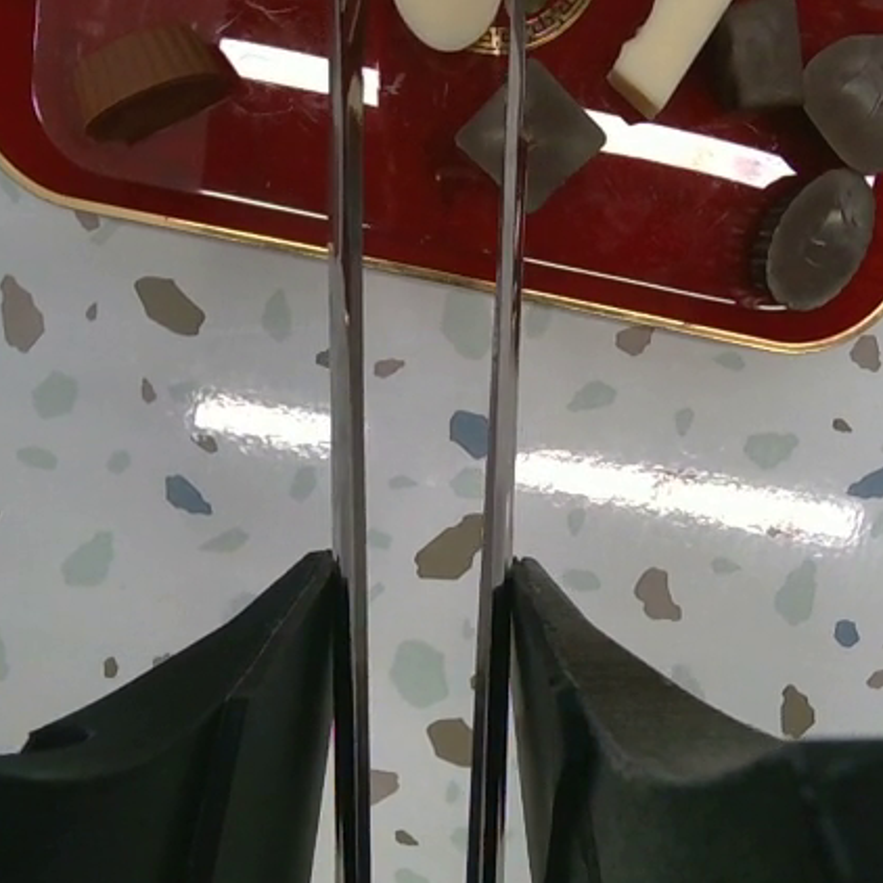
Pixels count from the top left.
(1) To push the red tray at (643, 239) off the farther of the photo's left and right edges, which side of it do I poke, right or left?
Solution: right
(2) Bucketing x into two bins where bin 0 is the left half, which does the part of the red tray at (643, 239) fall in, column 1 or column 0?
Solution: column 1
